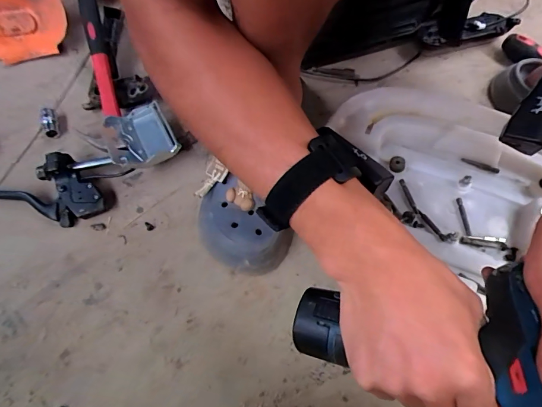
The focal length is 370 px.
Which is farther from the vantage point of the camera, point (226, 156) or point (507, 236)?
point (507, 236)

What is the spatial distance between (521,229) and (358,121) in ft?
0.776

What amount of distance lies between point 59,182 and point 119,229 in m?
0.090

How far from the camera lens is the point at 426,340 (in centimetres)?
20.3

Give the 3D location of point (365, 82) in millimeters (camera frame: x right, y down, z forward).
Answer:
(142, -182, 554)

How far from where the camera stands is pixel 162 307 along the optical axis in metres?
0.422

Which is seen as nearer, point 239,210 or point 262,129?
point 262,129

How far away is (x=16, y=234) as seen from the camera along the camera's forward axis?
475mm

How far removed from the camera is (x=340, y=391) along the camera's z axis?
379mm

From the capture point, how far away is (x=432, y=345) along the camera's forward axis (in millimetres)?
201

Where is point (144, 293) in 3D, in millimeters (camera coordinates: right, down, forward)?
(-144, 102, 430)

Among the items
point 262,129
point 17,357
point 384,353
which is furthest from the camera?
point 17,357

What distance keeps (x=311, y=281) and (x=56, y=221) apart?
1.038ft

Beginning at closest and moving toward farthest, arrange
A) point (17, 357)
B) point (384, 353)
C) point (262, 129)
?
point (384, 353) → point (262, 129) → point (17, 357)

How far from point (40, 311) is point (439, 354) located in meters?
0.414

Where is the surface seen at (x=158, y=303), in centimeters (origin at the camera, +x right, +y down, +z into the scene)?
(-12.6, 11.2, 42.5)

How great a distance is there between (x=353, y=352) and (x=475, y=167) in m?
0.357

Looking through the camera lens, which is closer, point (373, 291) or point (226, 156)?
point (373, 291)

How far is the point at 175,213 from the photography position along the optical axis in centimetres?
47.5

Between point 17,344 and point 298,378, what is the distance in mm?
303

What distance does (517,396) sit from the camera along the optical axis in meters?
0.210

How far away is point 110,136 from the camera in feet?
1.574

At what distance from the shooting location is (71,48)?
0.602 meters
